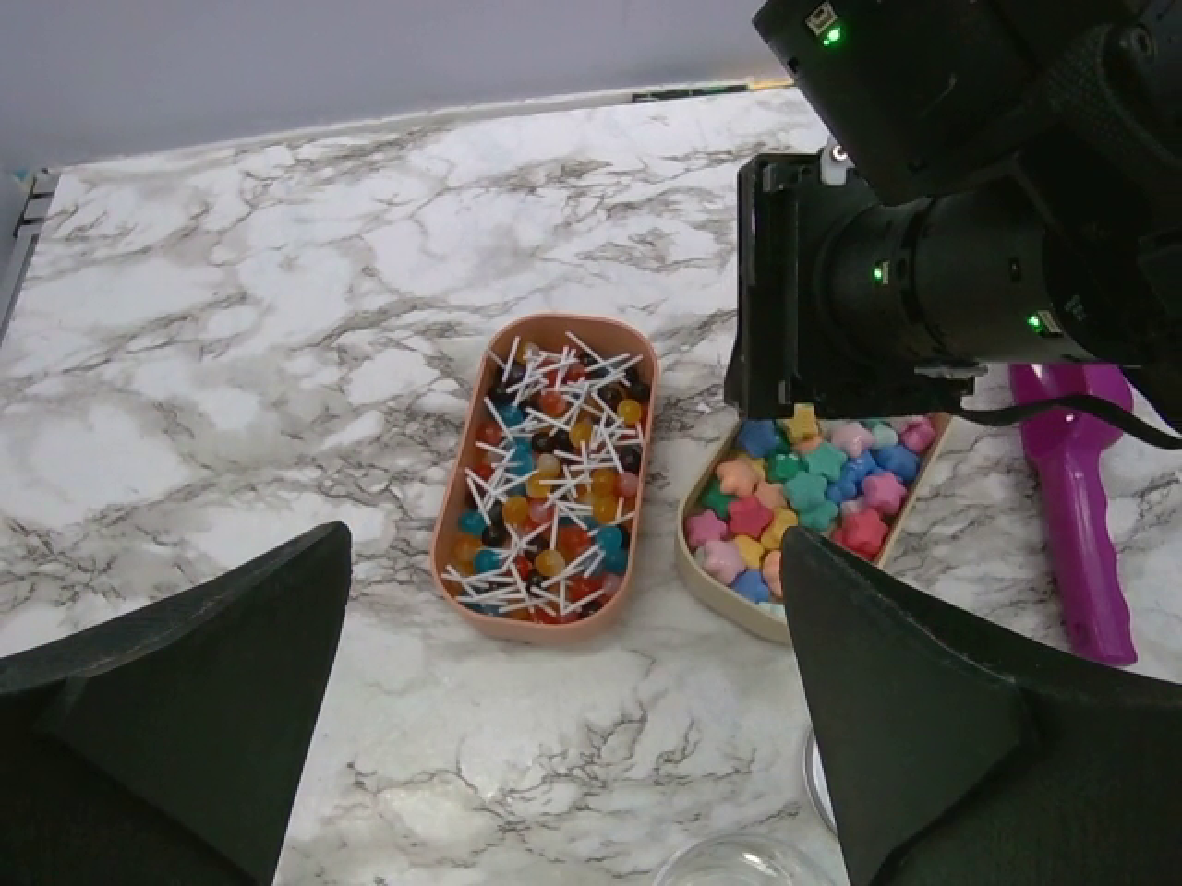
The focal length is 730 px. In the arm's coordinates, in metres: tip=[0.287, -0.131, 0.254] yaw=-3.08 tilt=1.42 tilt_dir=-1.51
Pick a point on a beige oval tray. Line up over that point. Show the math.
Beige oval tray: pixel (711, 591)
Spot straight below the gripper: (593, 747)
Gap right in the image ≈ 0.060 m
Gap up in the image ≈ 0.068 m
Image right, in the arm's axes = (cos(yaw), sin(yaw)) = (cos(-3.08), sin(-3.08)) = (-0.998, -0.062)
Image up, in the arm's axes = (-sin(yaw), cos(yaw)) = (0.062, -0.998)
Move = gap right × image right + gap up × image up = 0.060 × (-0.998, -0.062) + 0.068 × (0.062, -0.998) = (-0.056, -0.072) m
New position = tip + move = (0.287, -0.131) + (-0.056, -0.072) = (0.231, -0.203) m
Length of the move = √((-0.056)² + (-0.072)²) = 0.091 m
Already lined up (within 0.02 m)? 0.091 ≥ 0.02, so no
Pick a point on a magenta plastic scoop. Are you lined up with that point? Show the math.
Magenta plastic scoop: pixel (1064, 442)
Spot straight below the gripper: (593, 747)
Gap right in the image ≈ 0.256 m
Gap up in the image ≈ 0.143 m
Image right, in the arm's axes = (cos(yaw), sin(yaw)) = (cos(-3.08), sin(-3.08)) = (-0.998, -0.062)
Image up, in the arm's axes = (-sin(yaw), cos(yaw)) = (0.062, -0.998)
Move = gap right × image right + gap up × image up = 0.256 × (-0.998, -0.062) + 0.143 × (0.062, -0.998) = (-0.247, -0.159) m
New position = tip + move = (0.287, -0.131) + (-0.247, -0.159) = (0.040, -0.290) m
Length of the move = √((-0.247)² + (-0.159)²) = 0.294 m
Lined up (within 0.02 m)? 0.294 ≥ 0.02, so no
